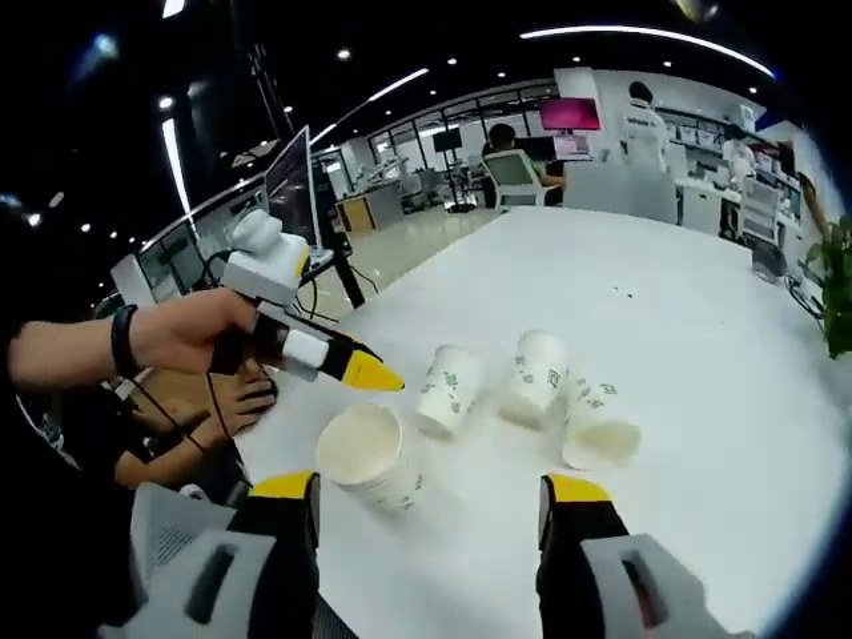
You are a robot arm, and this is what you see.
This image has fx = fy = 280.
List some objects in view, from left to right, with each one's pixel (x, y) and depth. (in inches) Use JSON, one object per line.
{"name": "black computer monitor", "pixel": [289, 189], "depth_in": 17.7}
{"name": "white paper cup", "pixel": [362, 450], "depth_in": 7.3}
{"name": "black computer monitor", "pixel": [443, 141], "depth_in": 130.6}
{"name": "white paper cup", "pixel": [454, 377], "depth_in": 11.1}
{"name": "office chair", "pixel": [517, 183], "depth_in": 67.0}
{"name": "white paper cup", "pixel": [539, 364], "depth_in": 10.3}
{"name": "black computer monitor", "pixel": [542, 149], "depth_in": 127.4}
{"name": "white paper cup", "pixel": [601, 434], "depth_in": 7.4}

